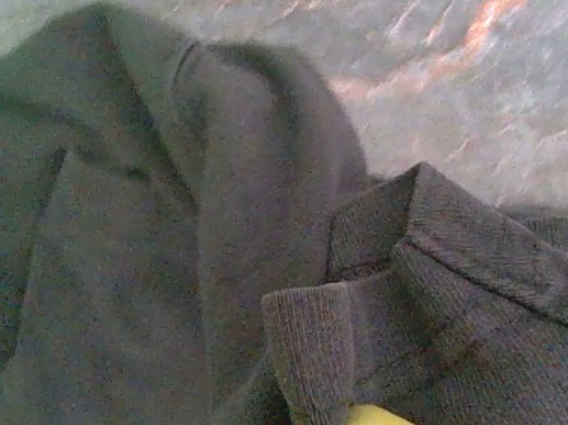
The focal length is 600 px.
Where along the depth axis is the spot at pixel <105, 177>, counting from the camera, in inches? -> Looks like 7.1 inches.
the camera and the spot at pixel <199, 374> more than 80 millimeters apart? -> yep
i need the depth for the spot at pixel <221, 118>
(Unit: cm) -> I'd say 16.7 centimeters.
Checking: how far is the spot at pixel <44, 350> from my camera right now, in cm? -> It's roughly 17.8 centimeters from the lens.
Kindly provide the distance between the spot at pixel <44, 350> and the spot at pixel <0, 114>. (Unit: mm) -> Looks like 69 millimeters.
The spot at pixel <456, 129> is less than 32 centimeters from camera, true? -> yep
